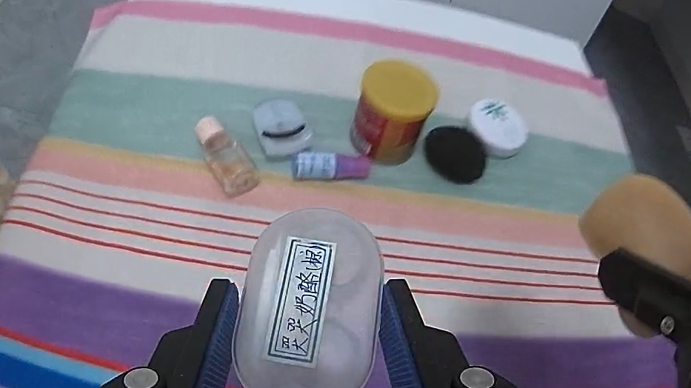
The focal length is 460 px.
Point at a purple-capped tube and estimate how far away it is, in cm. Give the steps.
Location: (332, 165)
Endpoints: (291, 165), (370, 168)
Size in the image = √((370 − 291)² + (168 − 165)²) = 79 px
Actual size ≈ 6.0 cm
Depth = focal length × actual size ÷ size in the image = 460 × 6.0 ÷ 79 = 34.9 cm
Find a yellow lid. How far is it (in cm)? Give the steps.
Location: (393, 115)
Endpoints: (364, 73), (434, 108)
Size in the image = √((434 − 364)² + (108 − 73)²) = 78 px
Actual size ≈ 5.6 cm
Depth = focal length × actual size ÷ size in the image = 460 × 5.6 ÷ 78 = 33.0 cm
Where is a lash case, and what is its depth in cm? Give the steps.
Location: (282, 126)
Endpoints: (259, 139), (303, 116)
Size in the image = √((303 − 259)² + (139 − 116)²) = 50 px
Actual size ≈ 4.0 cm
Depth = focal length × actual size ÷ size in the image = 460 × 4.0 ÷ 50 = 36.8 cm
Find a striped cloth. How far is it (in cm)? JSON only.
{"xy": [175, 93], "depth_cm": 37.5}
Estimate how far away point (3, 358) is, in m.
0.237
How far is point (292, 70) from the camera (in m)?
0.402
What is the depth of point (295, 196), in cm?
33.1
